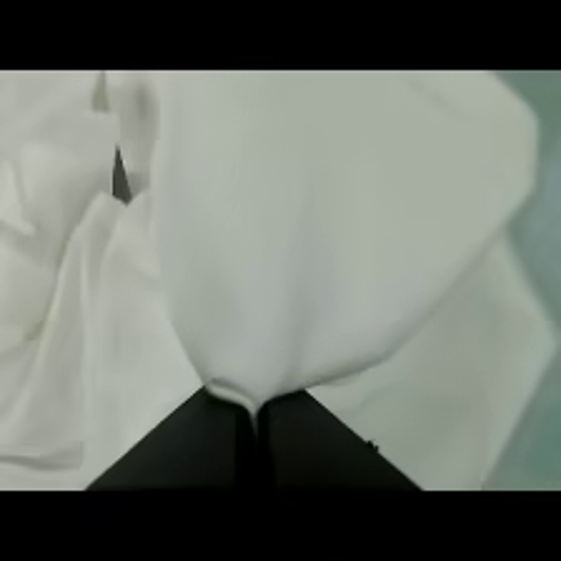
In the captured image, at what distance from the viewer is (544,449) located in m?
0.305

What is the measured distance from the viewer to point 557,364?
30.3 centimetres

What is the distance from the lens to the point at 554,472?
0.306 metres

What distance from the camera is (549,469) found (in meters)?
0.305

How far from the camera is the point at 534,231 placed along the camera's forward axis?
29.9 centimetres

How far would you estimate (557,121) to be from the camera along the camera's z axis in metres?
0.297

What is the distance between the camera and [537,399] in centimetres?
30.2
